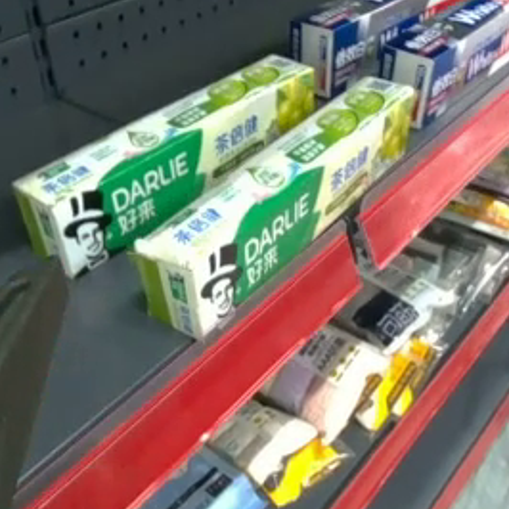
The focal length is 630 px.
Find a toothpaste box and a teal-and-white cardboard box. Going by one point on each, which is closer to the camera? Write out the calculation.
Toothpaste box: at (441, 56), depth ≈ 43.8 cm
Teal-and-white cardboard box: at (207, 504), depth ≈ 65.7 cm
Depths: 43.8 < 65.7
Answer: toothpaste box
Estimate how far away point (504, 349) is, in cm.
132.5
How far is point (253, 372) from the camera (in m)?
0.344
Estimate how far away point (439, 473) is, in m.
1.137
